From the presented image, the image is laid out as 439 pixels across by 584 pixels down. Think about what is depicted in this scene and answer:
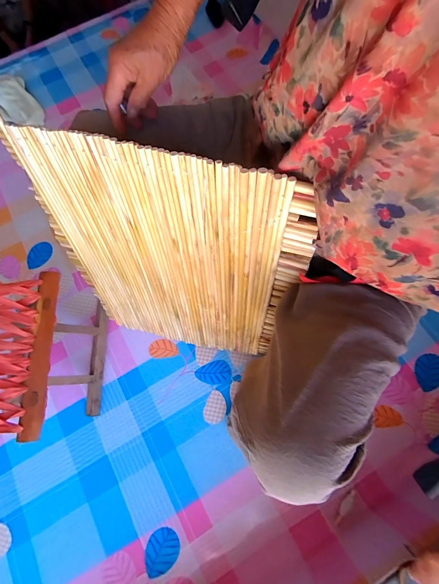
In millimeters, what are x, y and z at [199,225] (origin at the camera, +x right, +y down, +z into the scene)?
(-28, -90, 347)

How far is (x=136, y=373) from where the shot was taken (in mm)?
670

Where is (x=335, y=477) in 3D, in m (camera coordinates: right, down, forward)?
(0.101, 0.163, 0.248)

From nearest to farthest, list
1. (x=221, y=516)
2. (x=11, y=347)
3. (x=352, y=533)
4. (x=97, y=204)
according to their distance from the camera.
(x=97, y=204) < (x=11, y=347) < (x=352, y=533) < (x=221, y=516)

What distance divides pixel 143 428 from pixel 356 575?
18.35 inches

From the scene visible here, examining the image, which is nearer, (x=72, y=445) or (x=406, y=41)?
(x=406, y=41)

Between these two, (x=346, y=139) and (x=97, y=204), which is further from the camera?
(x=97, y=204)

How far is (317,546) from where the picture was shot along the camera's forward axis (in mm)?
565

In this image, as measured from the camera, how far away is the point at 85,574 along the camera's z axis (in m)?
0.549

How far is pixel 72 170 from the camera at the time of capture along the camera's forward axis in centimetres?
33.4

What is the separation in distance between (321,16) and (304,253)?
220mm

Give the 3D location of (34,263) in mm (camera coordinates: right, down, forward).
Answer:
(-539, -86, 734)

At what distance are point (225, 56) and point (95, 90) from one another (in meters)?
0.477

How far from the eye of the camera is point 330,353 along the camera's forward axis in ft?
0.959

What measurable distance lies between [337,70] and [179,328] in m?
0.549

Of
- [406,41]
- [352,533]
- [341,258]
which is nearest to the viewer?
[406,41]

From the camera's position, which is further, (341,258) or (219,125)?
(219,125)

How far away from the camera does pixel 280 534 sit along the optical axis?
2.001 ft

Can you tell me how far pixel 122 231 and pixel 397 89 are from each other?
0.359 metres

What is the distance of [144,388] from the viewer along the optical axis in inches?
26.01

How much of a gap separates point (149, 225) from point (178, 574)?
70.8 cm

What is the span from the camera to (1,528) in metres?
0.555

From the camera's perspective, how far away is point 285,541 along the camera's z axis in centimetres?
59.9
